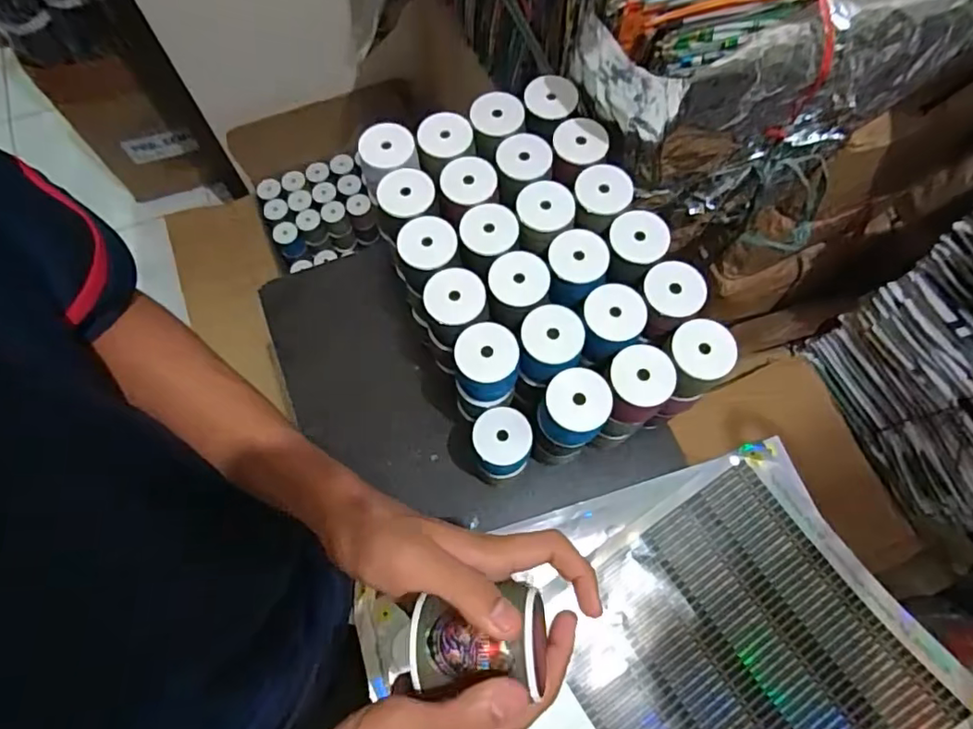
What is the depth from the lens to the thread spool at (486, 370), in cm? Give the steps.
Edge pixels: (486, 321), (486, 407)
Physical size across the line of sight ≈ 7.8 cm
Size in pixels = 407 − 321 = 86 px
Focal length ≈ 570 px
Depth = focal length × physical size / size in pixels = 570 × 7.8 / 86 = 51.7 cm
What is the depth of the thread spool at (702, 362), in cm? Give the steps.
Edge pixels: (697, 318), (697, 396)
Physical size across the line of sight ≈ 7.0 cm
Size in pixels = 396 − 318 = 78 px
Depth = focal length × physical size / size in pixels = 570 × 7.0 / 78 = 51.2 cm
